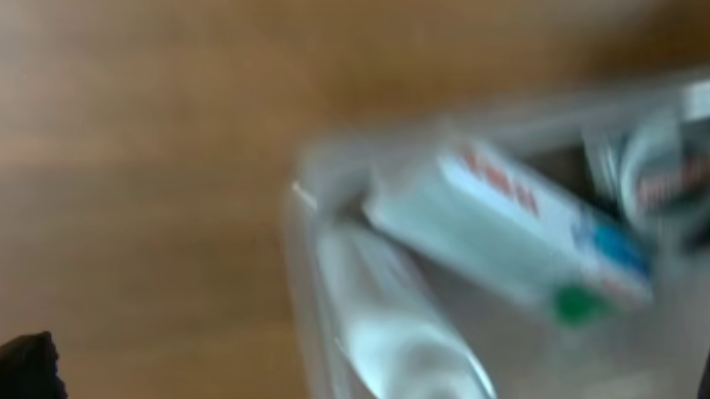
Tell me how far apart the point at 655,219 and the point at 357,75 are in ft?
0.487

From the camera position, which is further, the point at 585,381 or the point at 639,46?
the point at 585,381

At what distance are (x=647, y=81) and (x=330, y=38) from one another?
153 millimetres

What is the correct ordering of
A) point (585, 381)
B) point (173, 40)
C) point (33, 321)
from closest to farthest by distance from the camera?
point (173, 40), point (33, 321), point (585, 381)

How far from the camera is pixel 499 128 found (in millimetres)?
299

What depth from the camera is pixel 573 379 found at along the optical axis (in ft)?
1.151

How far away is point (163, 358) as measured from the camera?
1.003 ft

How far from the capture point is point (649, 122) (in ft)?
0.916

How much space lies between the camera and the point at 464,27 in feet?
0.932

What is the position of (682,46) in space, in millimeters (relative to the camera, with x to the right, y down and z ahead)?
(156, -73, 305)

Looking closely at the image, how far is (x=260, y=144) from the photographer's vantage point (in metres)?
0.284

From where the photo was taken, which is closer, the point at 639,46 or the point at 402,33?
the point at 402,33

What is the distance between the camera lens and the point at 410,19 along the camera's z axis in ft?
0.915

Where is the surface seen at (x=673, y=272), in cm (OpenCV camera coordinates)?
(16.4, 3.7, 34.1)

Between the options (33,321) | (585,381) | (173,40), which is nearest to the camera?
(173,40)

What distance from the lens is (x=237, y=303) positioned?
0.304 meters

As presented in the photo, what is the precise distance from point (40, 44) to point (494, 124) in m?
0.191

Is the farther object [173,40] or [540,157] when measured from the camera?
[540,157]

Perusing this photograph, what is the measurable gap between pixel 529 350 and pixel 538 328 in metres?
0.013

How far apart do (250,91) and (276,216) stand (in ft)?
0.184

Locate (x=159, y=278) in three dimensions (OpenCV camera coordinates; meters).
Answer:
(-0.083, 0.033, 0.294)

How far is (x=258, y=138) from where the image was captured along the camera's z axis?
283 millimetres

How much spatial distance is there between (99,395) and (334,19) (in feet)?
0.633
